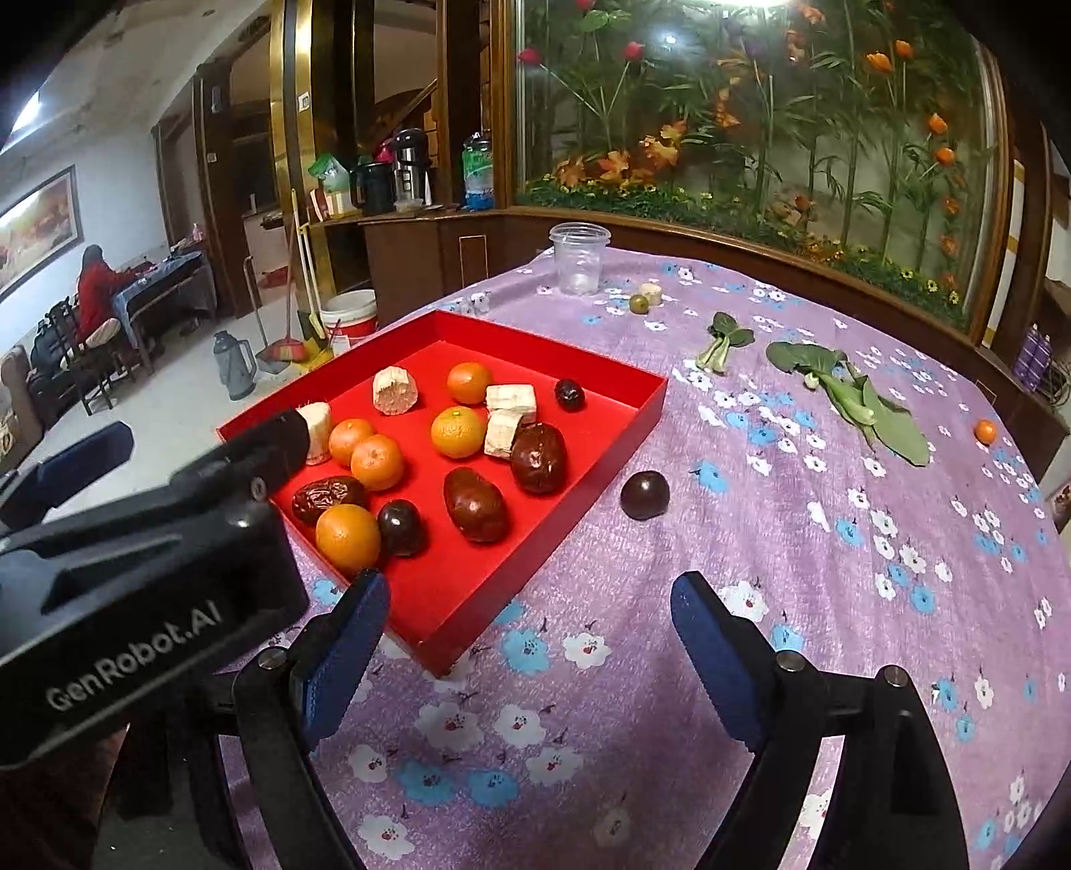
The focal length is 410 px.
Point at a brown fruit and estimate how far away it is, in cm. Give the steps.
Location: (474, 500)
Opposite edges: (448, 513), (502, 497)
Size in the image = sqrt((502 - 448)^2 + (513 - 497)^2) = 56 px
Actual size: about 2.8 cm
Depth = focal length * actual size / size in the image = 410 * 2.8 / 56 = 20.5 cm
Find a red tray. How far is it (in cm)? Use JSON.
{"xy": [448, 593], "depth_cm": 18.8}
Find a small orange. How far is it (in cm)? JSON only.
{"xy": [377, 463], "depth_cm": 22.3}
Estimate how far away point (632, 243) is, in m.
1.191
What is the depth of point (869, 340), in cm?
45.3
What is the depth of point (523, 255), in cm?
140.4
